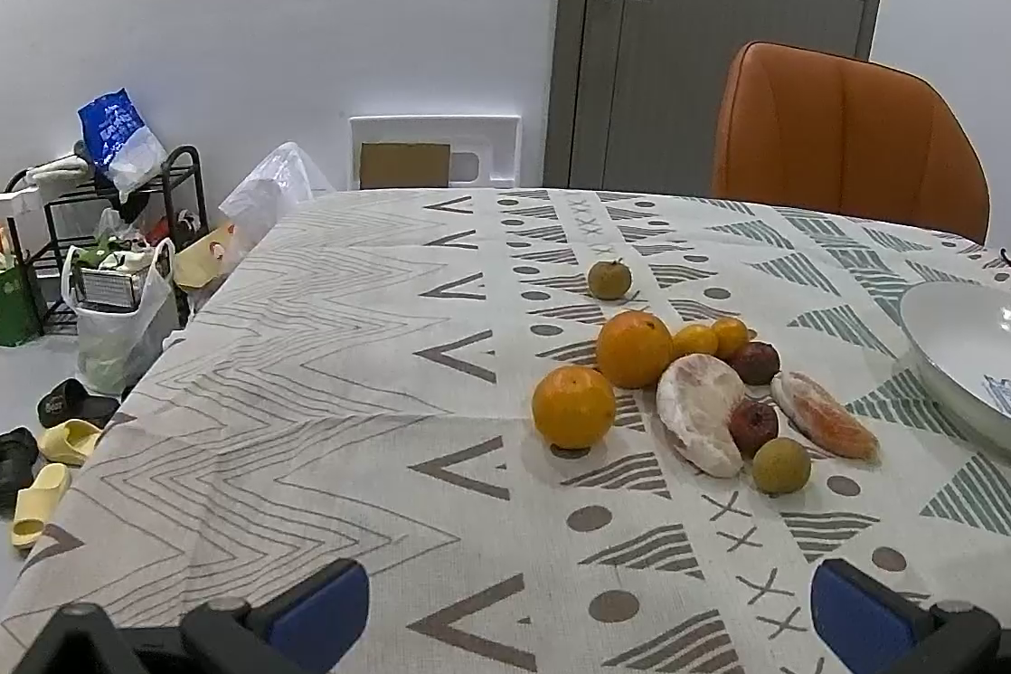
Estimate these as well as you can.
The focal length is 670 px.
> To move the view from the small brownish fruit near x=753, y=419 over to the small orange fruit near x=572, y=403, should the frame pan right or left?
Options: left | right
left
> If motion from the small orange fruit near x=572, y=403's position to the small brownish fruit near x=753, y=419's position continued one more equal step, would it end up to the right or left of the small brownish fruit near x=753, y=419?
Options: left | right
right
